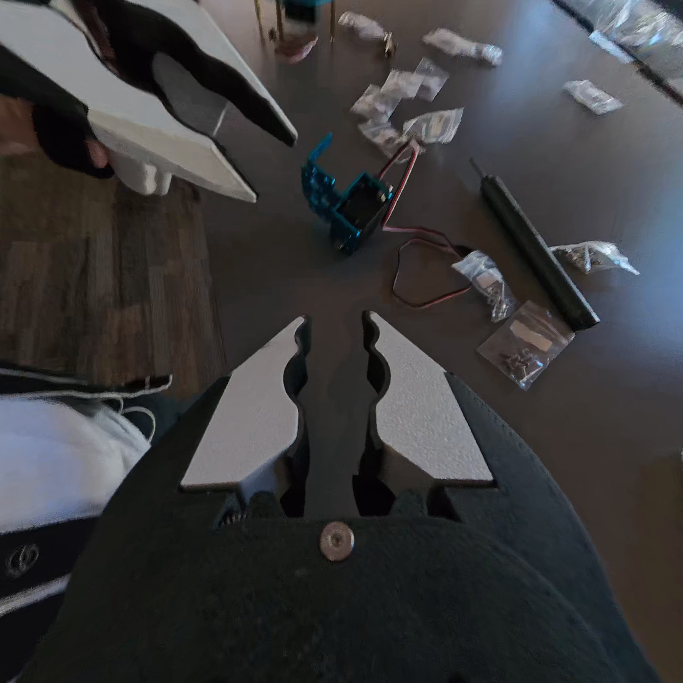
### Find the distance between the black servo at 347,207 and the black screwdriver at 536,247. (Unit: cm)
15.6 centimetres

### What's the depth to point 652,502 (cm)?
17.0 centimetres

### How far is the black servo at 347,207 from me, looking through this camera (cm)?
19.9 centimetres

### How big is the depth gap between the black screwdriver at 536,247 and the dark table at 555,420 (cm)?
4.3 centimetres

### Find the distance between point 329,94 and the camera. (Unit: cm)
32.4 centimetres

